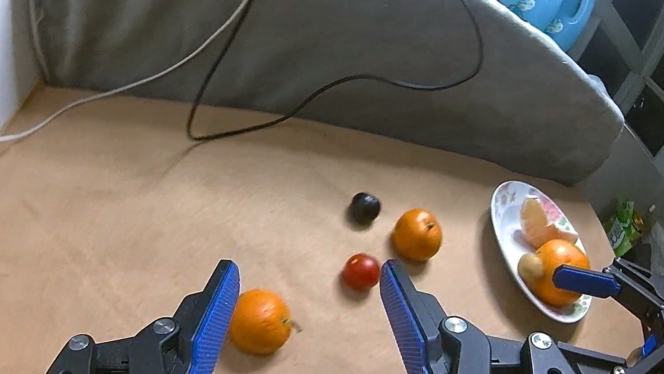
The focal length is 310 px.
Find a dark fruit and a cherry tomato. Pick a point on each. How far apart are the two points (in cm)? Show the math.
Dark fruit: at (364, 207), depth ≈ 23.5 cm
Cherry tomato: at (361, 270), depth ≈ 19.5 cm
Offset across the image ≈ 4.0 cm
Depth offset = 23.5 - 19.5 = 4.0 cm
Distance = √(offset across the image² + depth offset²) = √(4.0² + 4.0²) = 5.7 cm
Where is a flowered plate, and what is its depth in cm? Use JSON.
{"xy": [508, 198], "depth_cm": 29.5}
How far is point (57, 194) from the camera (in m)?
0.172
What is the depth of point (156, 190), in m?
0.205
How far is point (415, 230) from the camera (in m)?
0.217
